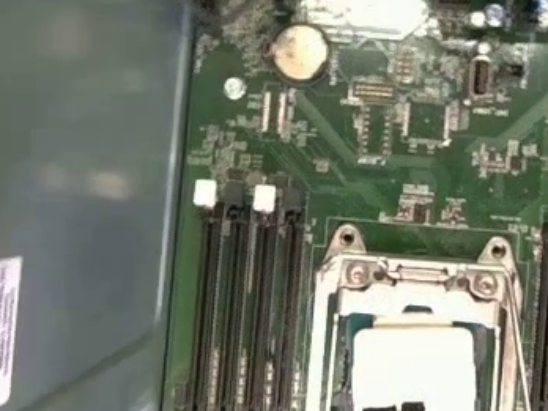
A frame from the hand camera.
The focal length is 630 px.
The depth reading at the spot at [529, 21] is 21.9 cm.
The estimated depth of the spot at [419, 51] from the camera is 22.7 cm.
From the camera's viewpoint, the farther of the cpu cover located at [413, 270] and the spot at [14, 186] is the cpu cover located at [413, 270].
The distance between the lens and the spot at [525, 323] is 21.9 cm.
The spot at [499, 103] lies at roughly 22.3 cm from the camera.
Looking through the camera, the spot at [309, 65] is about 22.6 cm away.
